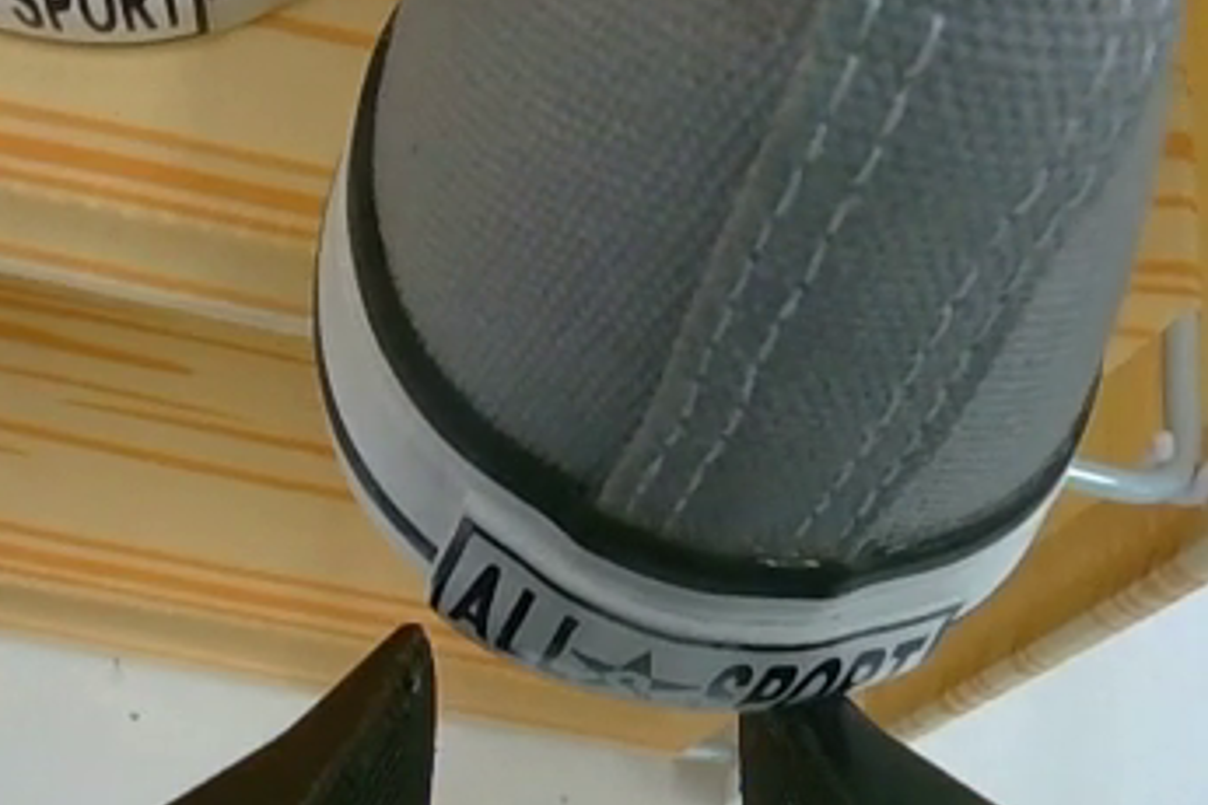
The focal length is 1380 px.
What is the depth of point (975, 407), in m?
0.09
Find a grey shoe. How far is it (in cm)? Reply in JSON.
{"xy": [730, 239], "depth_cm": 7.9}
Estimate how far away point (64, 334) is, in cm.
28.2
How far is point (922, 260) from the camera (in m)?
0.08
